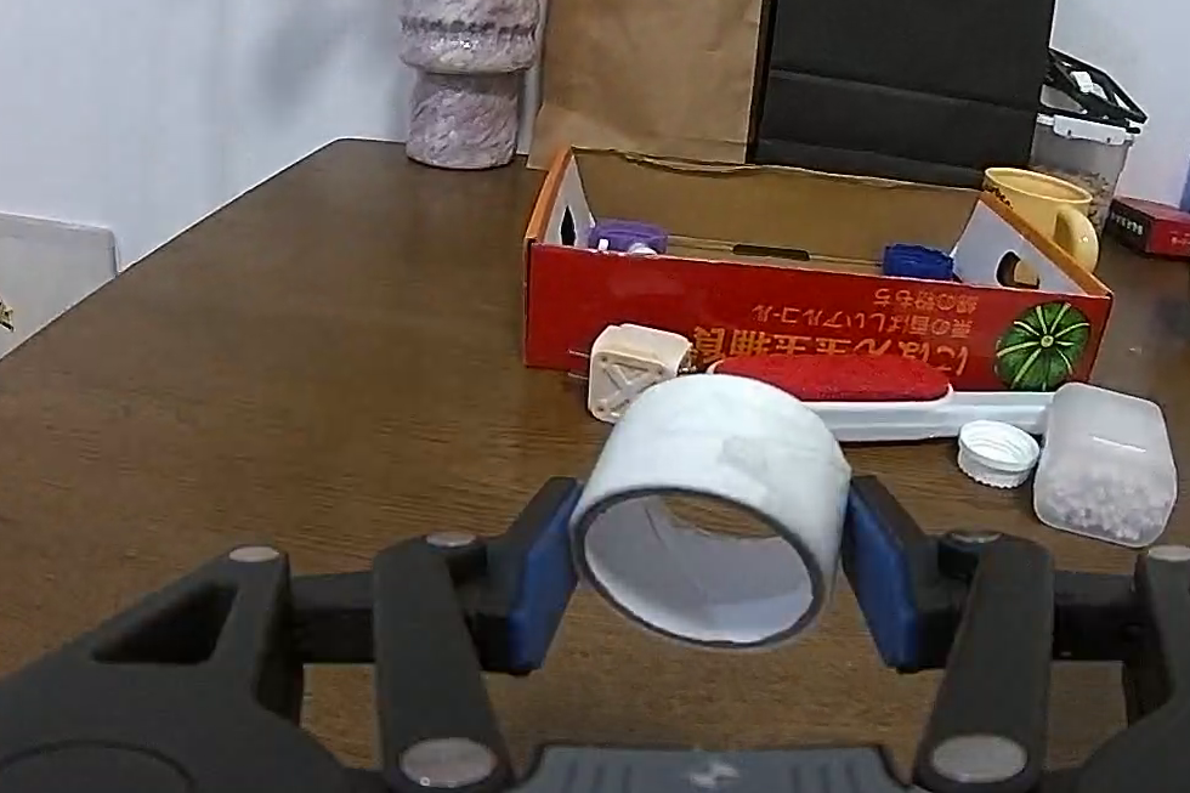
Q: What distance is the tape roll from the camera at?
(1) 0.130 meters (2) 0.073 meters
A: 1
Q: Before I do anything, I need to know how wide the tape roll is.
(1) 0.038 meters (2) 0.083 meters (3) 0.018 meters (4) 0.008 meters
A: 1
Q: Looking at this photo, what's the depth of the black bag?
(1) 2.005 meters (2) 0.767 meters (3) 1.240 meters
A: 2
